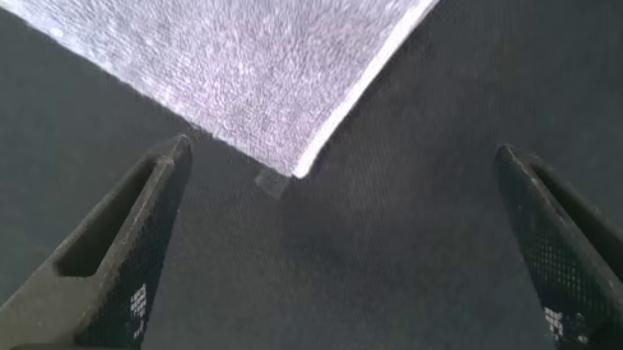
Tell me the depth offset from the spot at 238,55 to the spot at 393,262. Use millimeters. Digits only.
44
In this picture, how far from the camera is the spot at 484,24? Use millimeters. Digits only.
160
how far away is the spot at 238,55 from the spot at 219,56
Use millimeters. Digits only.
8
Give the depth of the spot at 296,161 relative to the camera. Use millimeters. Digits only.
181
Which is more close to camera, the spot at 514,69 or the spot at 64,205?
spot at 514,69
